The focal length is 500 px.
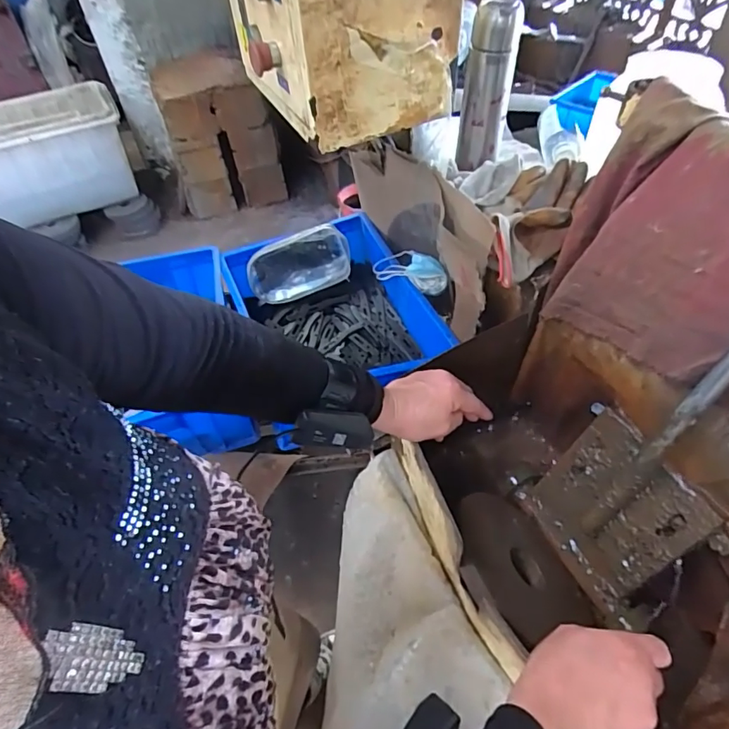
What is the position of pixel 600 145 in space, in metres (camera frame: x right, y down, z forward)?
(0.375, -0.348, 0.790)

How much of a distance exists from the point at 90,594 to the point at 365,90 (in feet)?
1.892

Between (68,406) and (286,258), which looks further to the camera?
(286,258)

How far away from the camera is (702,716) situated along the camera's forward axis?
1.499 feet

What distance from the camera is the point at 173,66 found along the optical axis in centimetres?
210.2

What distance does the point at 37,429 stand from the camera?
0.649ft

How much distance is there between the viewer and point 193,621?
0.781ft

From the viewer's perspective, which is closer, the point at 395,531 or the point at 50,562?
the point at 50,562

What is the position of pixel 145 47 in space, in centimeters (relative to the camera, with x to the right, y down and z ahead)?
(-91.7, -133.1, 208.8)

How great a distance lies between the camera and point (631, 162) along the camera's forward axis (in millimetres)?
536

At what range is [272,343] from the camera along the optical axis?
1.361 feet

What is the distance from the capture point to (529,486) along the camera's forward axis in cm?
64.9

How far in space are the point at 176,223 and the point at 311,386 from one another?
217.3 centimetres

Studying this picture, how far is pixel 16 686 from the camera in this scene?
0.529ft

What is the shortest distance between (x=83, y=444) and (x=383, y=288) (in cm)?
77.9

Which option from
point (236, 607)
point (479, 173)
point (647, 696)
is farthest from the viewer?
point (479, 173)

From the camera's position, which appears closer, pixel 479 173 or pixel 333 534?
pixel 479 173

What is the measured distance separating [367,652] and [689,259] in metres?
0.533

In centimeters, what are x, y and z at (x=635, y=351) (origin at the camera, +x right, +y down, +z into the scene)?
(27.2, -1.3, 49.9)

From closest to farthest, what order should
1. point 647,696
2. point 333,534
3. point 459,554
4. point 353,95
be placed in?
1. point 647,696
2. point 459,554
3. point 353,95
4. point 333,534

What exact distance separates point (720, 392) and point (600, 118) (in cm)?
52.4

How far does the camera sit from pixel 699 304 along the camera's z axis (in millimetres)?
456

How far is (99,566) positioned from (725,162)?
0.584 meters
